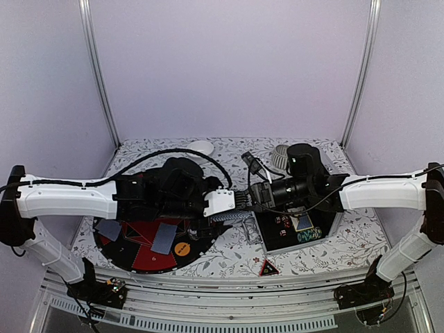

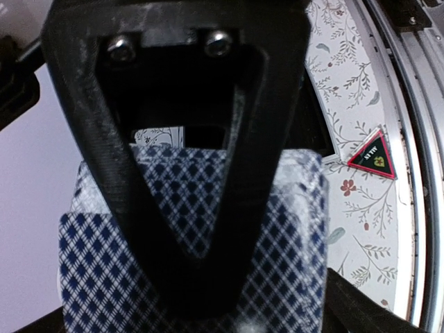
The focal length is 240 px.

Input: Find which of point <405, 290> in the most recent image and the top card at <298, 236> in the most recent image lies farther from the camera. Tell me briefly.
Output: Point <405, 290> in the most recent image.
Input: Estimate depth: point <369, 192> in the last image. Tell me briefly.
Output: 22.4 cm.
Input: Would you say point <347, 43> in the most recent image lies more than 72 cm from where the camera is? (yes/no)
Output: no
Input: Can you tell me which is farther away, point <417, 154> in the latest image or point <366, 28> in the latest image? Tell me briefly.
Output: Looks like point <366, 28> in the latest image.
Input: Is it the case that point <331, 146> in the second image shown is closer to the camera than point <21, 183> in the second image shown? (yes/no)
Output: yes
